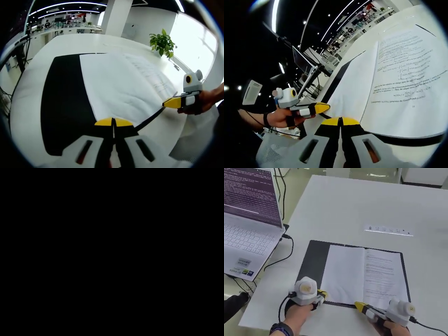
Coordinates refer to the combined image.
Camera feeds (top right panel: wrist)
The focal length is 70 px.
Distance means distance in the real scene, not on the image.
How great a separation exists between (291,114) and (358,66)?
0.933 ft

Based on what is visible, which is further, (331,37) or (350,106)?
(331,37)

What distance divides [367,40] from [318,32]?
474.4cm

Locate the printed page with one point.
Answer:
(406, 80)

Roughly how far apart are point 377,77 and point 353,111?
80mm

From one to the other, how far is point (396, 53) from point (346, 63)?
0.330m

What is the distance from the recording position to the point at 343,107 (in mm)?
168

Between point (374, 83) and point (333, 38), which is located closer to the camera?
point (374, 83)

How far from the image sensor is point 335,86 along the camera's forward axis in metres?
0.327

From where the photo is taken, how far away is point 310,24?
8.672ft

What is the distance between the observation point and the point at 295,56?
0.516 m

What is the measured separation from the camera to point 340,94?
0.226 metres

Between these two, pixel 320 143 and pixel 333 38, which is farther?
pixel 333 38

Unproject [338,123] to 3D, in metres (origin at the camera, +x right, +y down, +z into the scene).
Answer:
(-0.001, 0.048, 0.087)

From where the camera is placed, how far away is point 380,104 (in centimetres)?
9.1

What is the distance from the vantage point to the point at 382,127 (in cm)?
6.6

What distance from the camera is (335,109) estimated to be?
0.192 m

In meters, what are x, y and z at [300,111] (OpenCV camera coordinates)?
(-0.116, 0.077, 0.192)
